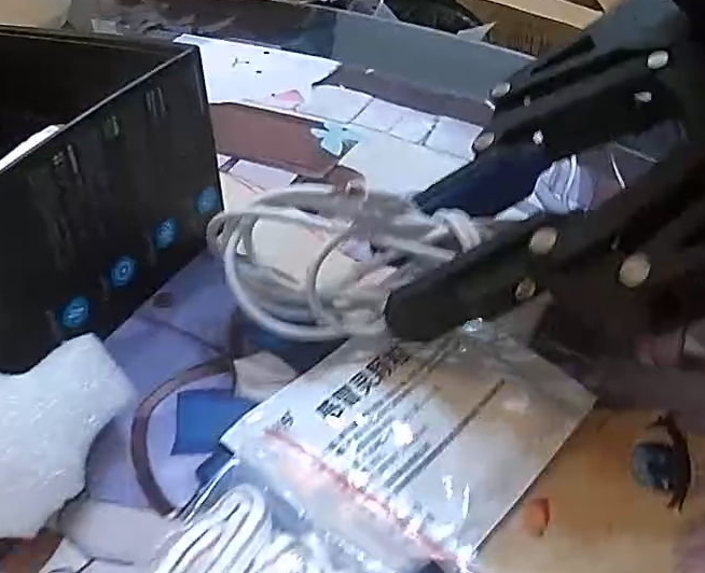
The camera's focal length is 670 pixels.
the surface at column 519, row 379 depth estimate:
19.5 cm
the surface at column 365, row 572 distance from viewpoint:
14.4 cm
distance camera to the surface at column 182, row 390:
19.0 cm
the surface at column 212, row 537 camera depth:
14.8 cm
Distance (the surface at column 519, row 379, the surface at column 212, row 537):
10.2 cm
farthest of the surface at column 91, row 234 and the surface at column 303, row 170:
the surface at column 303, row 170
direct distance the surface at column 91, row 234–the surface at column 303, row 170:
11.7 cm
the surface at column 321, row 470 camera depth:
16.6 cm
